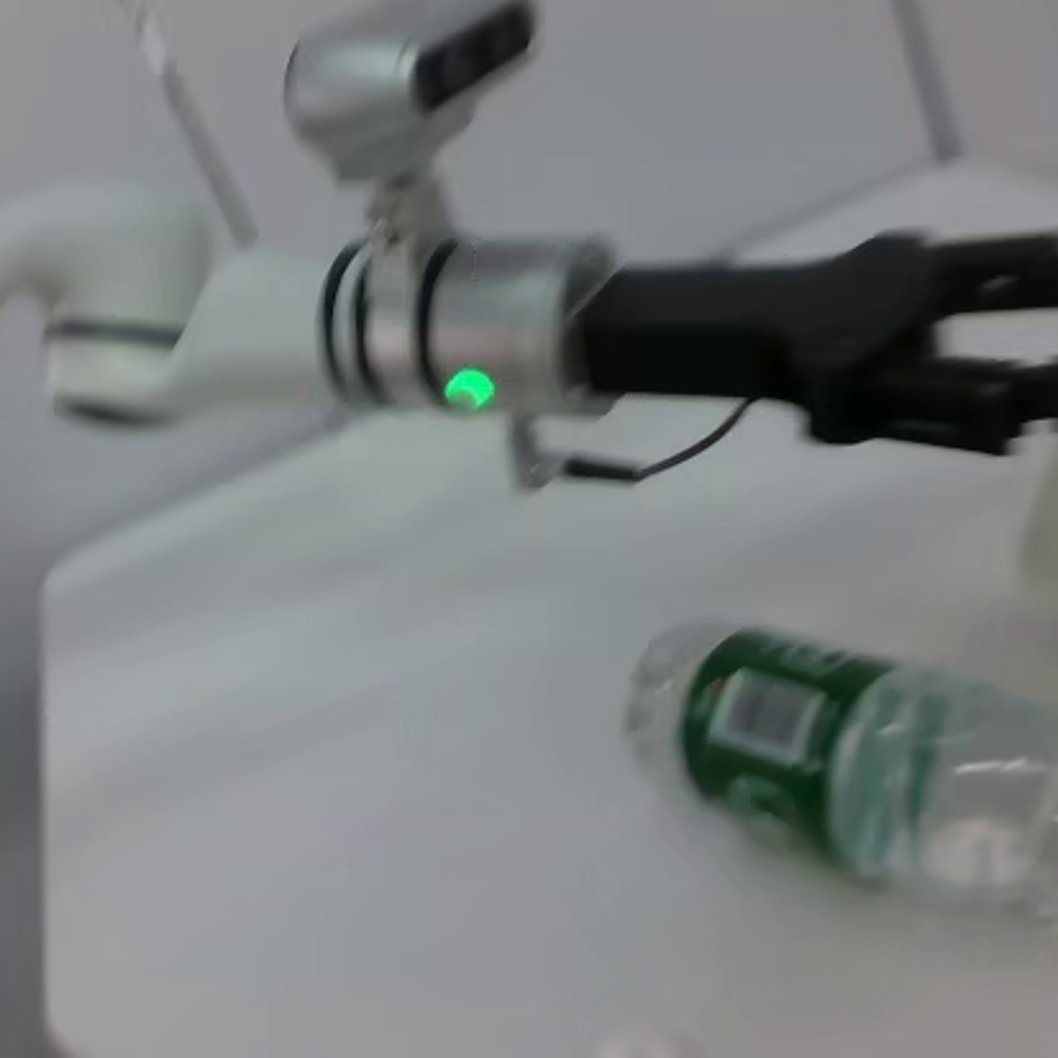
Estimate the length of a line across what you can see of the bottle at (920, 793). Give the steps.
Physical span ≈ 5.8 cm
Edge pixels: (898, 884), (950, 675)
Span in the image = √((950 - 898)² + (884 - 675)²) = 215 px
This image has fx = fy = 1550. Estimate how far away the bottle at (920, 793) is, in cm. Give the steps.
Depth = focal length · physical span / span in the image = 1550 · 5.8 / 215 = 41.8 cm
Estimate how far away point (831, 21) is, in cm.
89.3
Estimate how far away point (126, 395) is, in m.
0.567
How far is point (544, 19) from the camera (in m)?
0.862
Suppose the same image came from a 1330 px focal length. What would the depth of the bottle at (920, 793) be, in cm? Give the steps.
Depth = focal length · physical span / span in the image = 1330 · 5.8 / 215 = 35.9 cm
